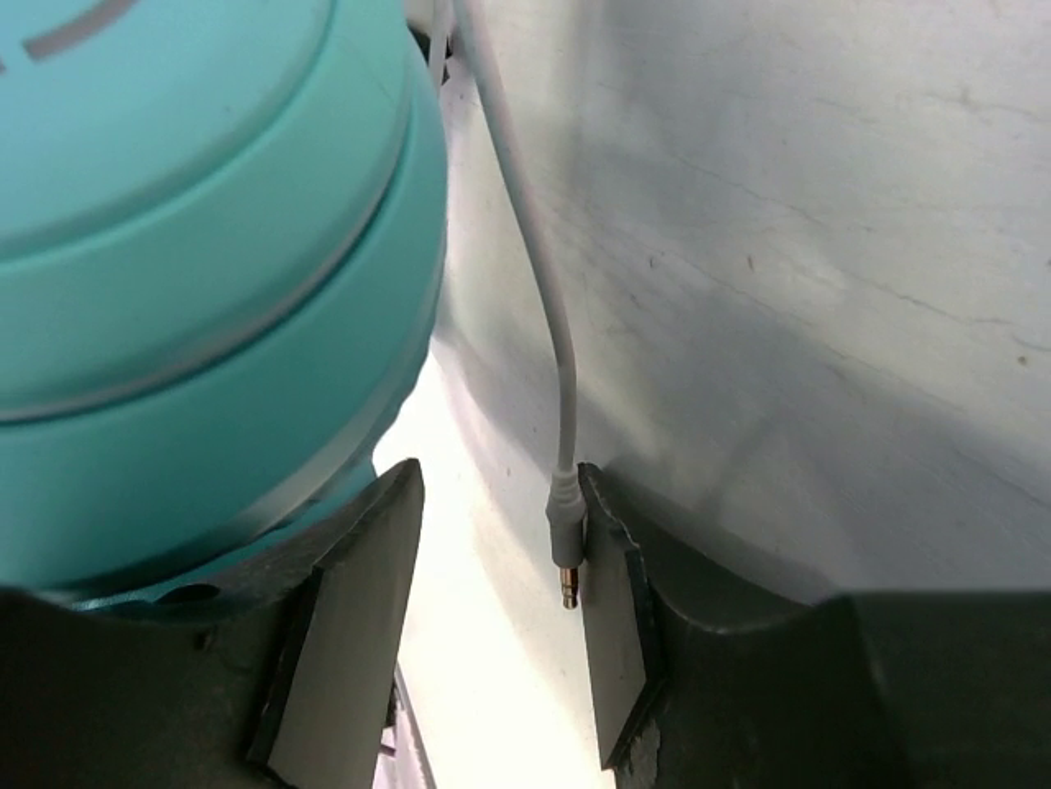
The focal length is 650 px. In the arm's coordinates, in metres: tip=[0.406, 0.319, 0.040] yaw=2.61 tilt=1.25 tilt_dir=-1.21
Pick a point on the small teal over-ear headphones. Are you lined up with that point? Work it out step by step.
Small teal over-ear headphones: at (224, 168)
Going straight down, the gripper lands at: (574, 465)
Offset right in the image ≈ 0.045 m (measured parallel to the ground, though from here the point appears left of the landing spot)
Offset up in the image ≈ 0.061 m
Image right, in the arm's axes = (cos(yaw), sin(yaw)) = (cos(2.61), sin(2.61)) = (-0.862, 0.507)
Image up, in the arm's axes = (-sin(yaw), cos(yaw)) = (-0.507, -0.862)
Move = offset right × image right + offset up × image up = 0.045 × (-0.862, 0.507) + 0.061 × (-0.507, -0.862) = (-0.070, -0.030) m
Goal = tip + move = (0.406, 0.319) + (-0.070, -0.030) = (0.336, 0.289) m
Distance to move = √((-0.070)² + (-0.030)²) = 0.076 m
Lined up (within 0.02 m)? 0.076 ≥ 0.02, so no
